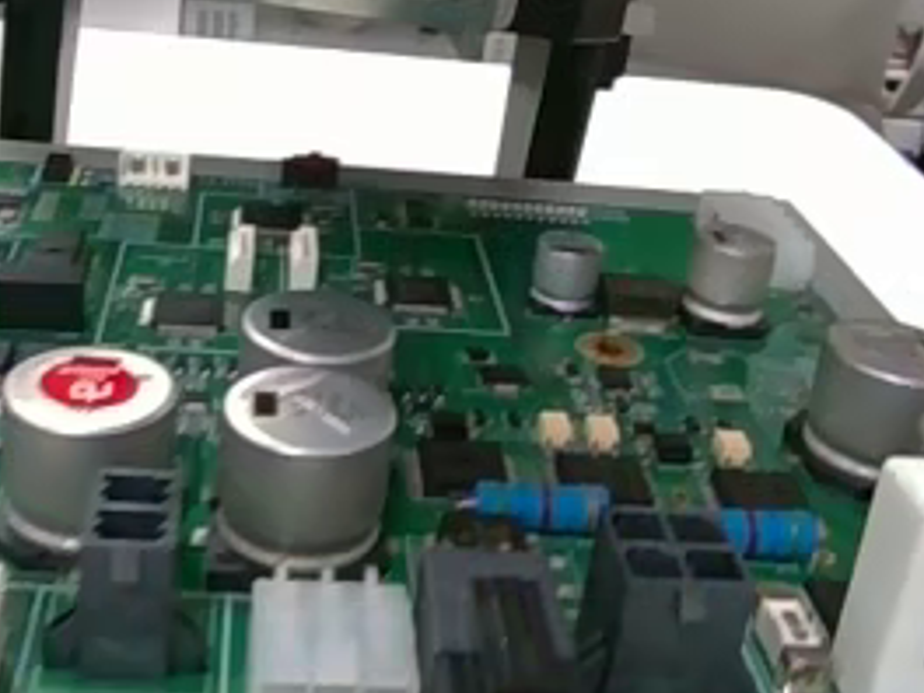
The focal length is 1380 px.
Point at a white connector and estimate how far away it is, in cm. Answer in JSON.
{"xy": [327, 680], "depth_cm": 11.6}
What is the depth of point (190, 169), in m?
0.24
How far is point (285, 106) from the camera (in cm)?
73.8
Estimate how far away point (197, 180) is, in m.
0.24
